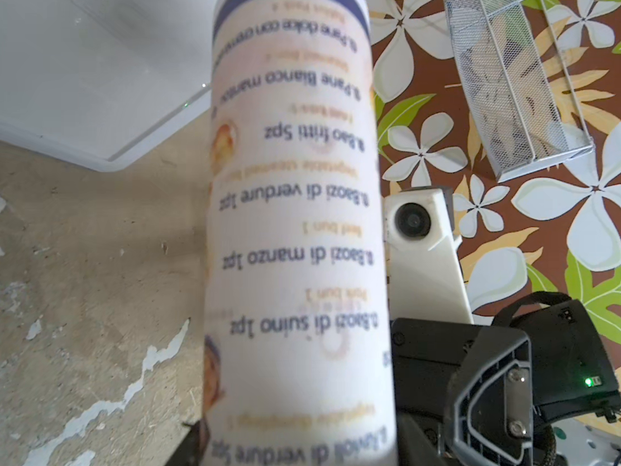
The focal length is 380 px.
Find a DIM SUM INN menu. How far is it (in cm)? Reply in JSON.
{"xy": [297, 427], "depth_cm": 6.8}
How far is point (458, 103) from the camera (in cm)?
66.2
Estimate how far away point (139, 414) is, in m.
0.23
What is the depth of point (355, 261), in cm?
8.0
